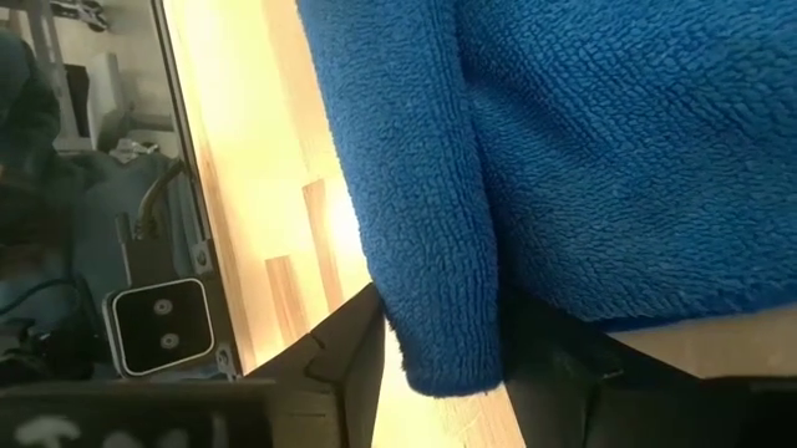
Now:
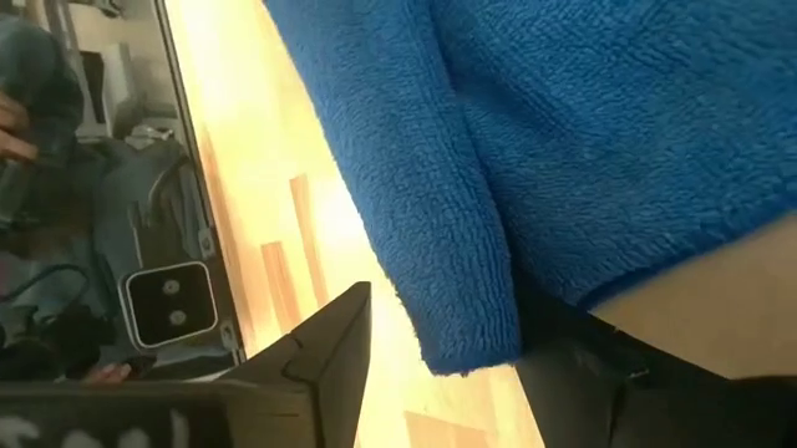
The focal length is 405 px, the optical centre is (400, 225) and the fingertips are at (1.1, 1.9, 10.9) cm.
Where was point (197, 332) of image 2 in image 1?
[190, 357]
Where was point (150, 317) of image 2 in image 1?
[138, 341]
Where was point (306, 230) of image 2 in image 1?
[321, 243]
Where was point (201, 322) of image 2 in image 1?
[195, 346]
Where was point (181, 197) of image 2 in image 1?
[175, 208]
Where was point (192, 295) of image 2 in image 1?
[186, 316]
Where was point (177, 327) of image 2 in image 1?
[168, 352]
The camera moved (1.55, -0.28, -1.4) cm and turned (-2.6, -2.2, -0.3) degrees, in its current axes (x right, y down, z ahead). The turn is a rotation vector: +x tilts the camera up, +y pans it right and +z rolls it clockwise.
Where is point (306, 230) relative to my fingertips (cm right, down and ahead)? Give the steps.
In image 1: (321, 243)
Lens distortion: small
Corrected for the turn = (321, 243) rotated by (2.6, 2.2, 0.3) degrees = (337, 224)
Parallax in x = 337 - 306 = 31 px
Pixels from centre = 337 - 400 = -63 px
Depth = (focal length × move right - pixels from centre × move ahead) / parallax = (405 × 1.55 - (-63) × (-1.4)) / 31 = (627.75 - 88.2) / 31 = 539.55 / 31 = 17.4 cm
Right of the camera = (x - centre x) × depth / focal length = (306 - 400) × 17.4 / 405 = -4.0 cm
Down from the camera = (y - centre y) × depth / focal length = (230 - 225) × 17.4 / 405 = 0.2 cm
From the fingertips = (right, down, depth) - fingertips = (-4.0, 0.2, 17.4) - (1.1, 1.9, 10.9) = (-5.1, -1.7, 6.5) cm
Between the fingers? no
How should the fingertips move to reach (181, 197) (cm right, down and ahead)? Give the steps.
In image 1: (175, 208)
Lens distortion: small
Corrected for the turn = (175, 208) rotated by (2.6, 2.2, 0.3) degrees = (194, 189)
Parallax in x = 194 - 181 = 13 px
Pixels from centre = 194 - 400 = -206 px
Depth = (focal length × move right - pixels from centre × move ahead) / parallax = (405 × 1.55 - (-206) × (-1.4)) / 13 = (627.75 - 288.4) / 13 = 339.35 / 13 = 26.1 cm
Right of the camera ≈ -14.2 cm
Down from the camera ≈ -1.9 cm
From the fingertips = (right, down, depth) - fingertips = (-14.2, -1.9, 26.1) - (1.1, 1.9, 10.9) = (-15.3, -3.8, 15.2) cm
Between the fingers? no
